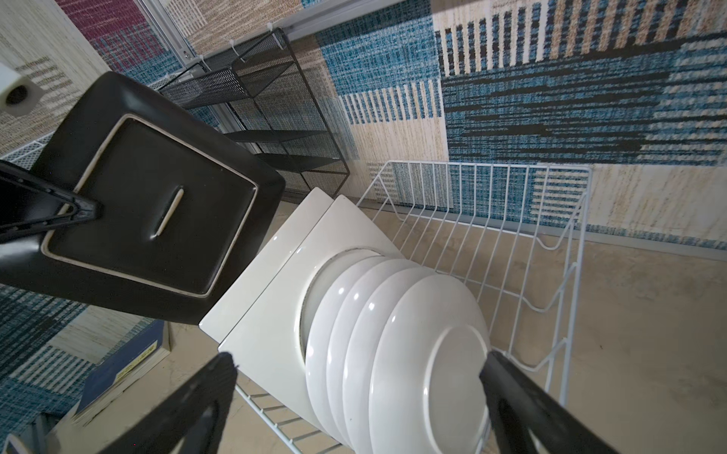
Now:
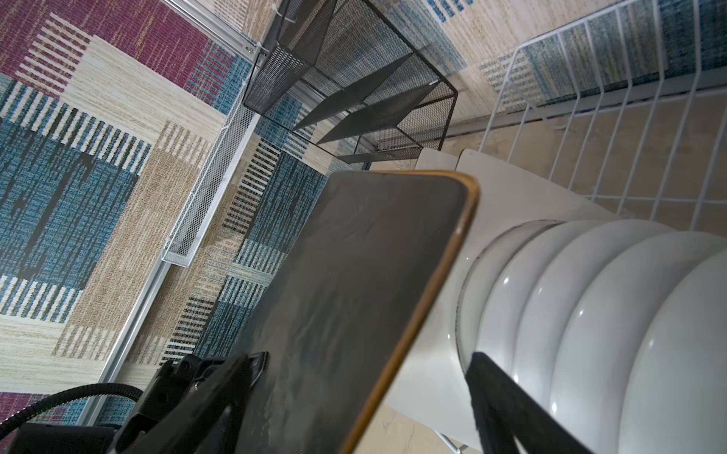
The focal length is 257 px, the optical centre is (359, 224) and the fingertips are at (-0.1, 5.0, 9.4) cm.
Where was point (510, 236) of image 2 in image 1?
[354, 252]
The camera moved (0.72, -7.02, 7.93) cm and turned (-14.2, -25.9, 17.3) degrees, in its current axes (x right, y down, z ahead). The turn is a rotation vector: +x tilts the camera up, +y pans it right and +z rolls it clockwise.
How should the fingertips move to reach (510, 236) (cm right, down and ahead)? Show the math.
Same point in image 1: (354, 252)
Lens distortion: small
Corrected for the turn = (354, 252) rotated by (14.2, 25.9, -17.3) degrees = (476, 168)
Parallax in y = 168 - 236 = -68 px
Pixels from centre = 168 - 224 = -56 px
Depth = (focal length * move down - pixels from centre * move ahead) / parallax = (257 * (-7.02) - (-56) * 7.93) / (-68) = (-1804.14 - (-444.08)) / (-68) = -1360.06 / (-68) = 20.0 cm
Right of the camera = (x - centre x) * depth / focal length = (510 - 359) * 20.0 / 257 = 11.8 cm
Down from the camera = (y - centre y) * depth / focal length = (236 - 224) * 20.0 / 257 = 0.9 cm
Offset = (right, down, depth) - fingertips = (11.8, 0.9, 20.0) - (-0.1, 5.0, 9.4) = (11.9, -4.1, 10.6) cm
Would the fingertips close on that exact spot? no
